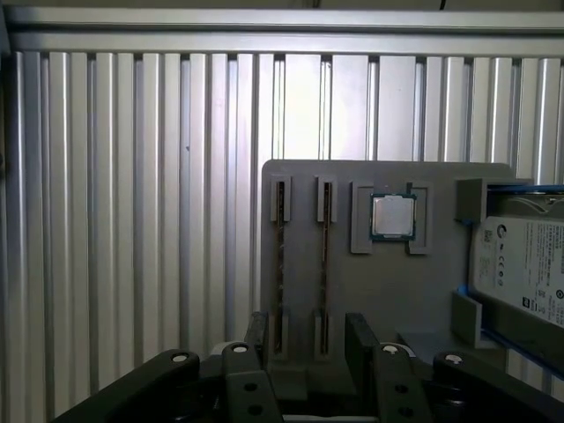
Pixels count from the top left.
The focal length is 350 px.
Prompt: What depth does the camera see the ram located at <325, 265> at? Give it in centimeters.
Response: 28.5 cm

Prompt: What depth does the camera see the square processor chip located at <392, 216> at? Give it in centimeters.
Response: 27.4 cm

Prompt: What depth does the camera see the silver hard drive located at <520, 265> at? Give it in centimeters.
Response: 22.3 cm

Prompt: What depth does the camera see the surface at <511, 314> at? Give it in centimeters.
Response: 23.1 cm

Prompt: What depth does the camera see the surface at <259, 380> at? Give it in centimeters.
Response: 9.0 cm

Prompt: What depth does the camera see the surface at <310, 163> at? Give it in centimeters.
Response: 28.5 cm

